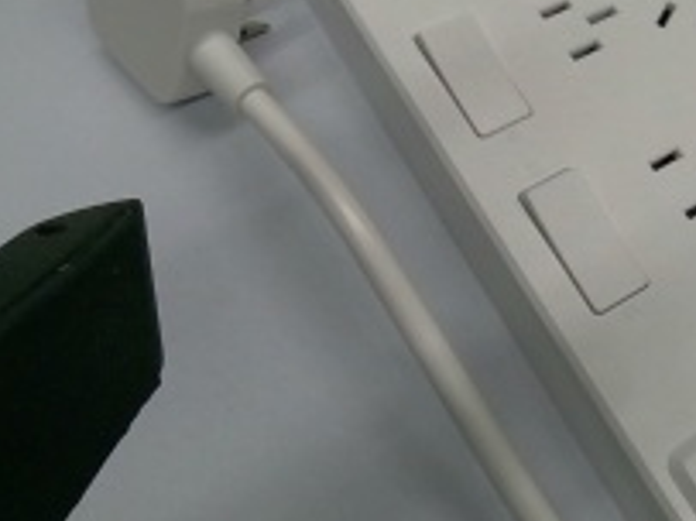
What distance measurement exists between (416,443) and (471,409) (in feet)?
0.08

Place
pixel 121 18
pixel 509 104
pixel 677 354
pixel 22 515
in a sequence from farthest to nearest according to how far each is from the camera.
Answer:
pixel 121 18
pixel 509 104
pixel 677 354
pixel 22 515

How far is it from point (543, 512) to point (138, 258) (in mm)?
90

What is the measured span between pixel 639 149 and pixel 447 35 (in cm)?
4.9

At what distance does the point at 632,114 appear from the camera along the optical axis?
0.509 feet

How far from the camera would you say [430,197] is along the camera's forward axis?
175 mm

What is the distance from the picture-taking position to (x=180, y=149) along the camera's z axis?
0.609 ft

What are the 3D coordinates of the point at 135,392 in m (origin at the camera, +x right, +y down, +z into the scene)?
(-0.023, 0.015, 0.090)

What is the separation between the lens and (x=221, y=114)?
18.8 centimetres

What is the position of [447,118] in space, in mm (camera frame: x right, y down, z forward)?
(22, -31, 158)

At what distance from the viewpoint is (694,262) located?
14.3 cm

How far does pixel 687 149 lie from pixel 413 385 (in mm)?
79

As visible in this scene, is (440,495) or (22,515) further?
(440,495)

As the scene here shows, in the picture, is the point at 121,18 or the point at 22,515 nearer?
the point at 22,515

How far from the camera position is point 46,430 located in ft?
0.25

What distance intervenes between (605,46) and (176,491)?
13.3 cm

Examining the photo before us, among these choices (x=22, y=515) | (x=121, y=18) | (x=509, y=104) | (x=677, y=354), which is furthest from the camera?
(x=121, y=18)

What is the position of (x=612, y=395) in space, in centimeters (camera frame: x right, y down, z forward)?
(5.0, 2.6, 13.6)

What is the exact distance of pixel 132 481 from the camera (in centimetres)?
16.1

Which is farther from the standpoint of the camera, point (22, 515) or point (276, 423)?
point (276, 423)

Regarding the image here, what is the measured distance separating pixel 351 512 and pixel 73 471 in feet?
0.28

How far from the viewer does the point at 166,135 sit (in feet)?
0.61

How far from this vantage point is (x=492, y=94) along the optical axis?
158mm
